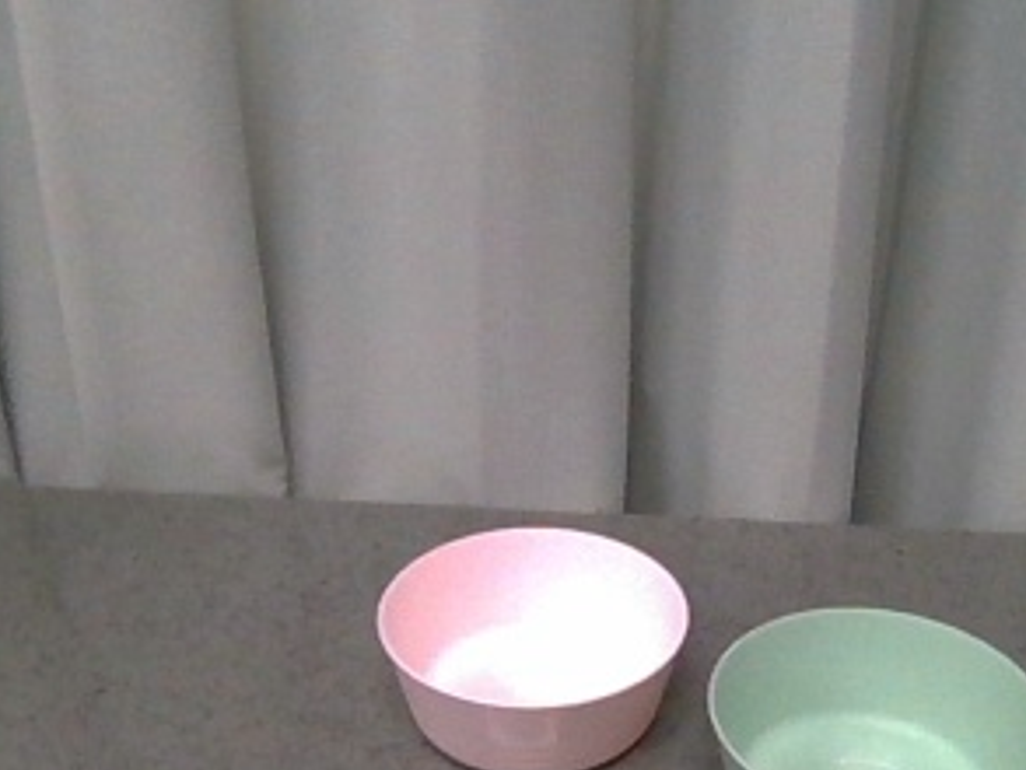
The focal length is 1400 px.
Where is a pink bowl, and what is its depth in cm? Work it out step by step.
Location: (530, 642)
Opposite edges: (390, 654), (674, 654)
Size in the image = 674 - 390 = 284 px
Real size ≈ 11.2 cm
Distance = focal length · real size / size in the image = 1400 · 11.2 / 284 = 55.2 cm
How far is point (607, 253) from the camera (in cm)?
64.4
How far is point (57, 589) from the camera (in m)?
0.64
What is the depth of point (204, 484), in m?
0.71
